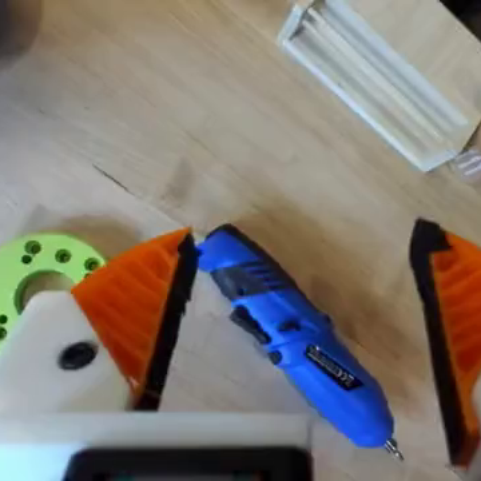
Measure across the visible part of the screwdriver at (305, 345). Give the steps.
Real span ~ 4.6 cm
Endpoints: (281, 369), (330, 322)
Apparent span = sqrt((330 - 281)**2 + (369 - 322)**2) = 68 px
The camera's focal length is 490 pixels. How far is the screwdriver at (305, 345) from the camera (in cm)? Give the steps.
Depth = focal length * real span / apparent span = 490 * 4.6 / 68 = 33.1 cm
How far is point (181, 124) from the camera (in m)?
0.41
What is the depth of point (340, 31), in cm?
43.8
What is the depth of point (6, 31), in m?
0.38
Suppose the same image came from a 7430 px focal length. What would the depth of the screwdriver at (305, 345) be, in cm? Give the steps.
Depth = focal length * real span / apparent span = 7430 * 4.6 / 68 = 502.6 cm
